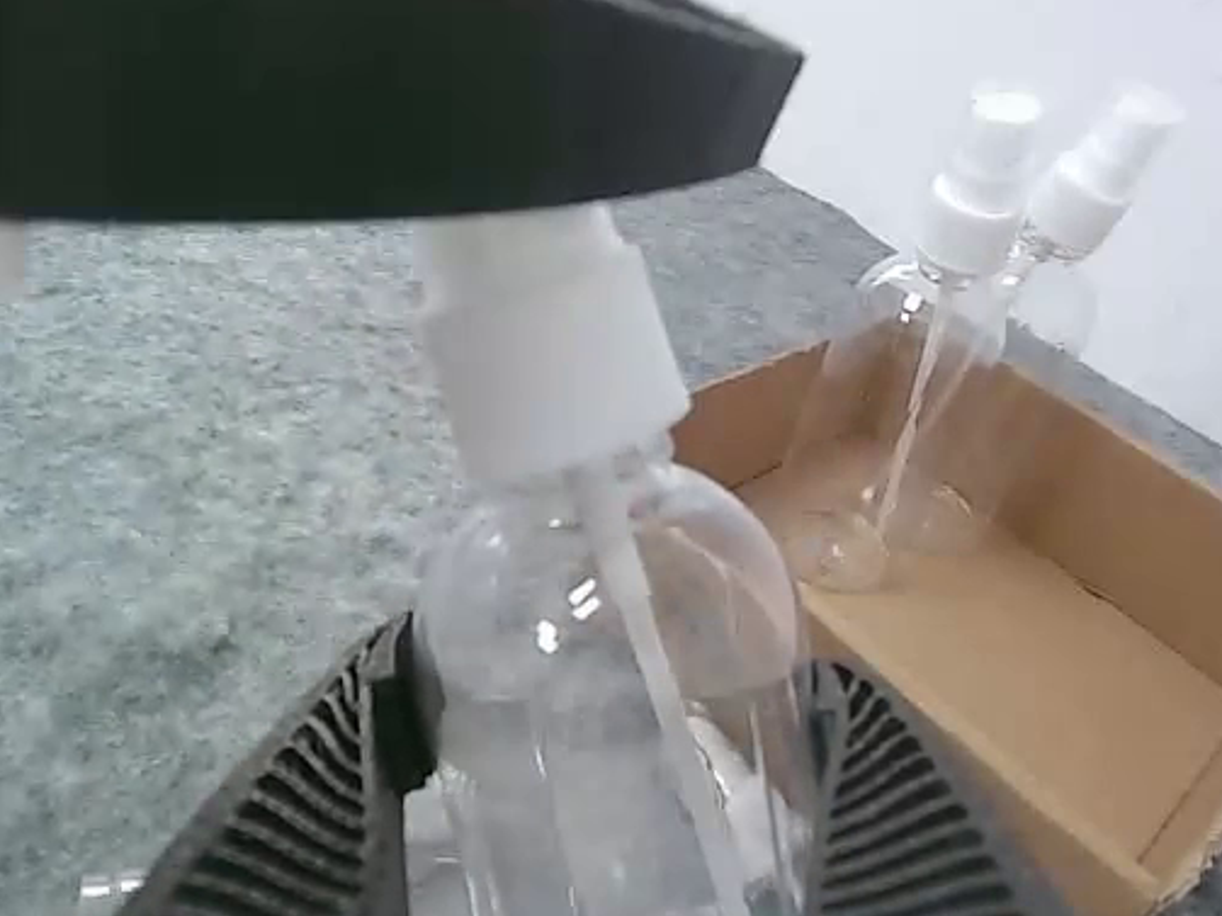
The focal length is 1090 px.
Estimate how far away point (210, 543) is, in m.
0.283
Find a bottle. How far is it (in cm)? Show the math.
Location: (606, 620)
Opposite edges: (416, 629), (794, 607)
Span in the image = sqrt((794 - 416)**2 + (629 - 607)**2) = 379 px
Actual span ~ 4.0 cm
Distance = focal length * actual span / span in the image = 1090 * 4.0 / 379 = 11.5 cm
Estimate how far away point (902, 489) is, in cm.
32.0
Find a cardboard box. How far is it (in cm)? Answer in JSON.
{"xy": [1118, 659], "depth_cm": 33.6}
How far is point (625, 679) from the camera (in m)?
0.107
